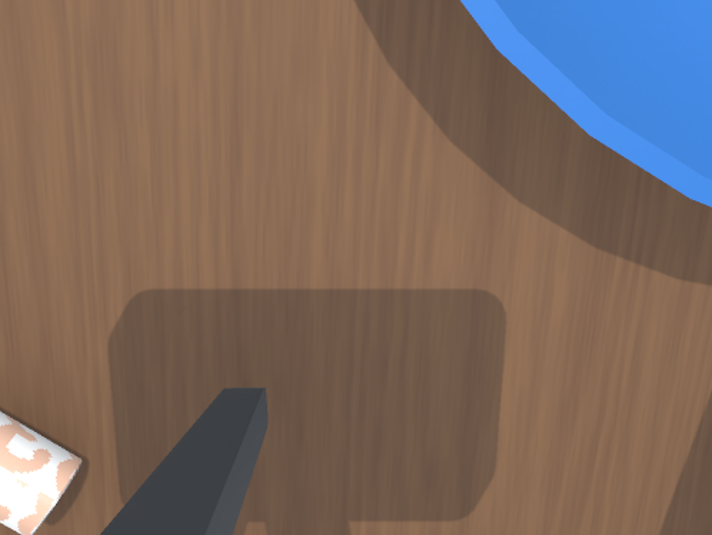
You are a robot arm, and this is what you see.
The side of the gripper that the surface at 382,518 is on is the left.
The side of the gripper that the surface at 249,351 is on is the left.
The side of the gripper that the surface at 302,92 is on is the left.
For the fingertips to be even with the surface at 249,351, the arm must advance 0.2 inches.
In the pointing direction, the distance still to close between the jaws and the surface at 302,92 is 0.2 inches.
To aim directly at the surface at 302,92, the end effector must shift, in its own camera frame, up.
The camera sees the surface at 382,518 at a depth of 6.0 inches.
